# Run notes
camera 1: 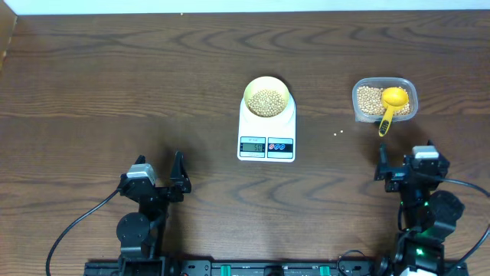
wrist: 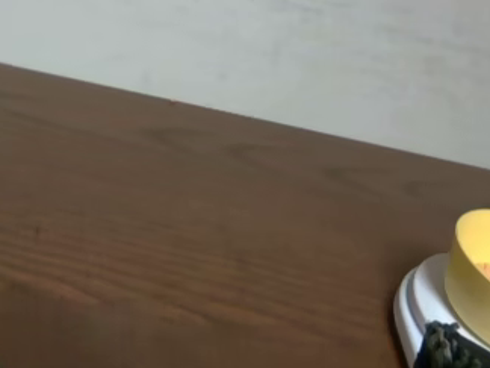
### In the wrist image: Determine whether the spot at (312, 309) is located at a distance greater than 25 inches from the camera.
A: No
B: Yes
A: No

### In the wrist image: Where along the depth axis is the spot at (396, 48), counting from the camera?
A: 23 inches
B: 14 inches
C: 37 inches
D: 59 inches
A: 23 inches

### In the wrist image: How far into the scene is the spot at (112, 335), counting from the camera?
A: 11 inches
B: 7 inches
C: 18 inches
A: 11 inches

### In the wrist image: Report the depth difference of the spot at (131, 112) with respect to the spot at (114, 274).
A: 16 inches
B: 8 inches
B: 8 inches

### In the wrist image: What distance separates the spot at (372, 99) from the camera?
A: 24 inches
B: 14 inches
A: 24 inches

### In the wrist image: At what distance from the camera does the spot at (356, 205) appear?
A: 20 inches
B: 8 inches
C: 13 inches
A: 20 inches

